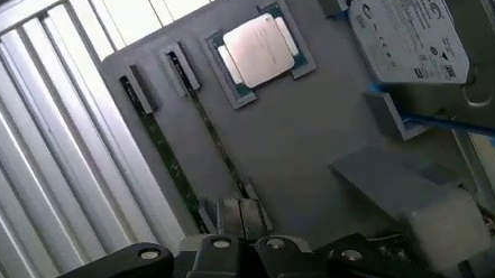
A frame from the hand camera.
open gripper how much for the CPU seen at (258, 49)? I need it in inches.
I'd put it at 1.9 inches.
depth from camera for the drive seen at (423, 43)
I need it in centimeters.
Maybe 22.6 centimeters.
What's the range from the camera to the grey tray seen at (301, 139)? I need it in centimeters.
It's roughly 32.1 centimeters from the lens.
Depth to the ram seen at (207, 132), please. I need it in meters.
Estimated at 0.321 meters.
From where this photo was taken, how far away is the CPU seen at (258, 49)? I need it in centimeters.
30.2 centimeters.
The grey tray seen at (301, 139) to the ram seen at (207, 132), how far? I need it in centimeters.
About 6.9 centimeters, straight-line.
